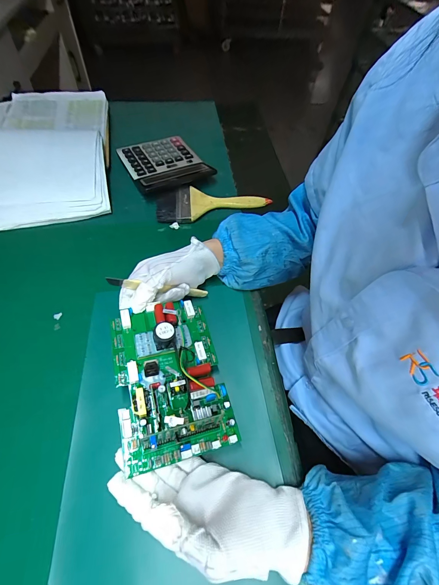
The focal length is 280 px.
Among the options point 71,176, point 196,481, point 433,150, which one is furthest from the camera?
point 71,176

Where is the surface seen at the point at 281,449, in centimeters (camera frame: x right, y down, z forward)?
(6.9, 17.6, 31.3)

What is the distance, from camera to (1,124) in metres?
0.65

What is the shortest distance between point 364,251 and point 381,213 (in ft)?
0.11

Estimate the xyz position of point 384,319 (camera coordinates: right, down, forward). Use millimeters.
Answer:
(129, 21, 219)

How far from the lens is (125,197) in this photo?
1.759 ft

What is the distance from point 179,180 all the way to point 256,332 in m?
0.32

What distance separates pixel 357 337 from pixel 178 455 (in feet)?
0.67

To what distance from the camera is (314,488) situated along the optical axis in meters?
0.27

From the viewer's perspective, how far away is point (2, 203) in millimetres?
470

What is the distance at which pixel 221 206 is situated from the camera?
52.1 cm

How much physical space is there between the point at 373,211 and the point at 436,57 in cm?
10.9

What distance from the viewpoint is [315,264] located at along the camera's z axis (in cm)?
30.7

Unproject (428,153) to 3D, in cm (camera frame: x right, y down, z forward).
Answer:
(13.0, -8.7, 17.4)

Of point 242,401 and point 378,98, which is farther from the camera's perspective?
point 242,401

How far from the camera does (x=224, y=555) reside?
0.21 metres

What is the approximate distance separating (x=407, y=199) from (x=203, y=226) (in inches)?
13.88

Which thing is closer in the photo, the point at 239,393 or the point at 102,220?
the point at 239,393

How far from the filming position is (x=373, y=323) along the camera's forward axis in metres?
0.23

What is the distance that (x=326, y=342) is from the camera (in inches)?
11.31

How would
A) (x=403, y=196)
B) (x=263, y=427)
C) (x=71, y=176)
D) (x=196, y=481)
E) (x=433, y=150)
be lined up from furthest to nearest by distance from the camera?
(x=71, y=176)
(x=263, y=427)
(x=196, y=481)
(x=403, y=196)
(x=433, y=150)

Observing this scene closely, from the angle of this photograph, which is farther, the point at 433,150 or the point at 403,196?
the point at 403,196
